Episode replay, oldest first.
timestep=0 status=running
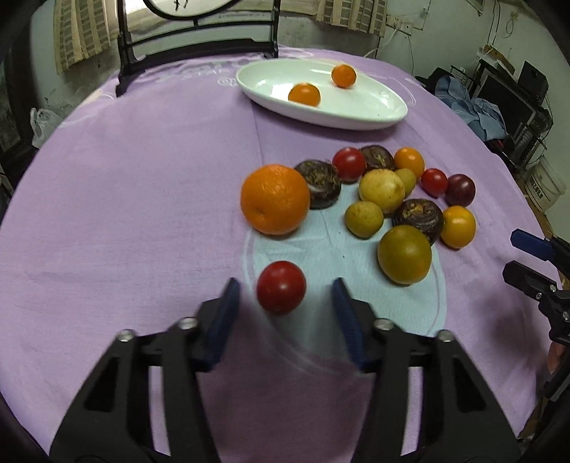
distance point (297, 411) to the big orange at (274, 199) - 12 centimeters
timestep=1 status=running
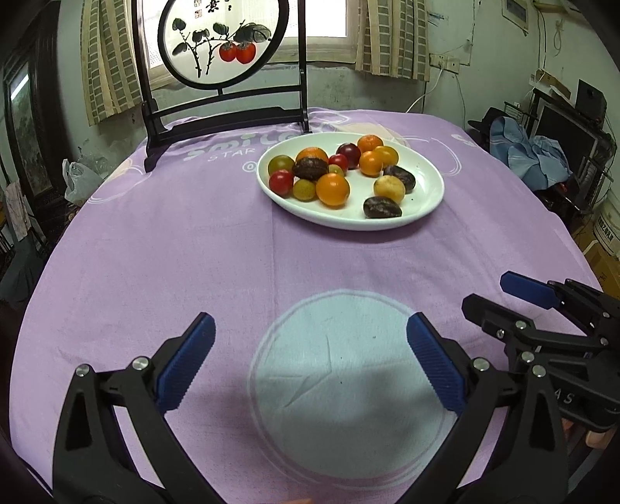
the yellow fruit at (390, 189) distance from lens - 26 centimeters
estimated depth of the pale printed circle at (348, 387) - 15 centimeters
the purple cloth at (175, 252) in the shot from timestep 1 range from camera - 24 centimeters
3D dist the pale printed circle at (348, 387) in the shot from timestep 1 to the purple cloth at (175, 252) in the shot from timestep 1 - 22 centimeters
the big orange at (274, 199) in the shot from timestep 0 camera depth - 12 centimeters
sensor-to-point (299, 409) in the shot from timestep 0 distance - 9 centimeters
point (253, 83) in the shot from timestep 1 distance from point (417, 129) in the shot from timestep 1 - 79 centimeters
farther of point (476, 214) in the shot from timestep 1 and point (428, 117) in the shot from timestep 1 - point (428, 117) in the shot from timestep 1
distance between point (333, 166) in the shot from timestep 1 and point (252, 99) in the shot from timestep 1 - 89 centimeters
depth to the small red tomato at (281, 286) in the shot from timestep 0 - 11 centimeters
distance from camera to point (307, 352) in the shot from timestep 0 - 11 centimeters
